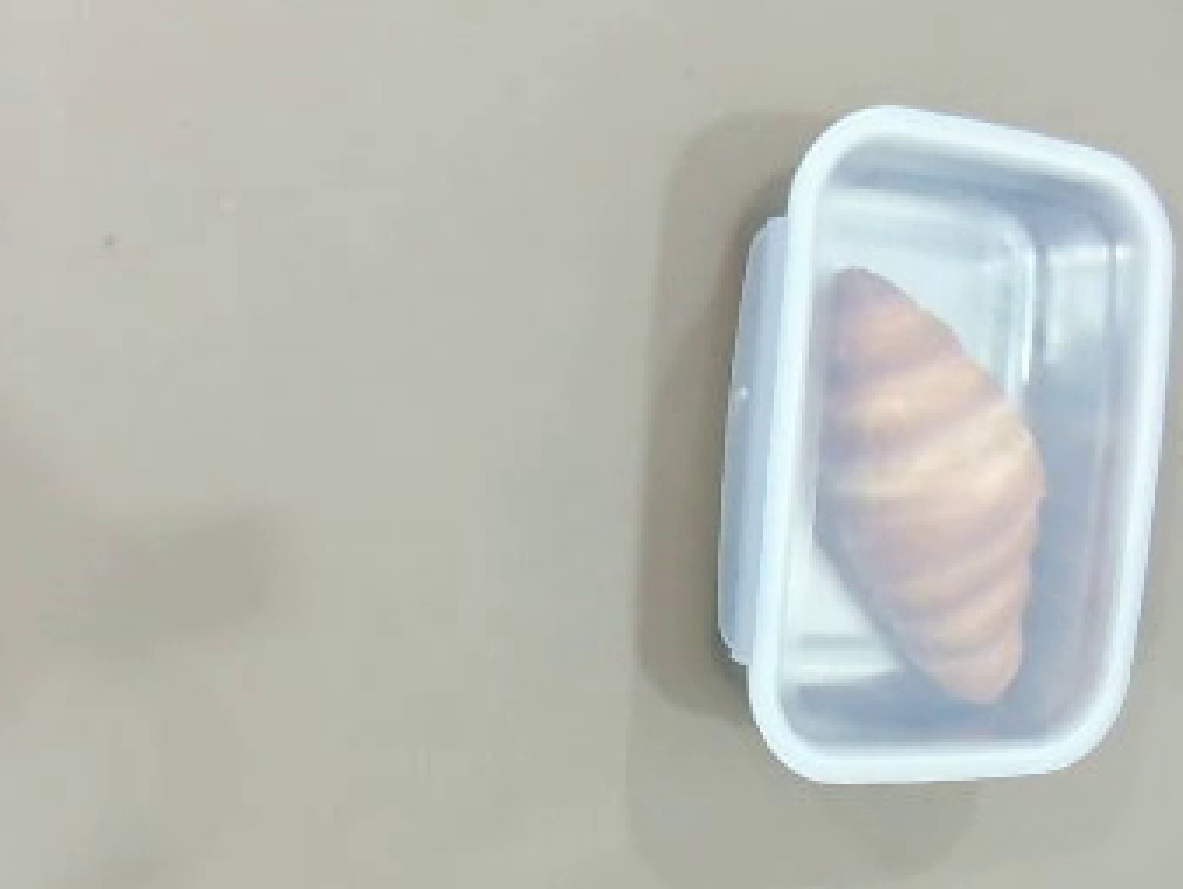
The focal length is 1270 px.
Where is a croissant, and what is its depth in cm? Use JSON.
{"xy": [936, 477], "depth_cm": 41.4}
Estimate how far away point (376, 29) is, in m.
0.351
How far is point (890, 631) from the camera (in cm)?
42.2
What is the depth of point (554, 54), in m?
0.363
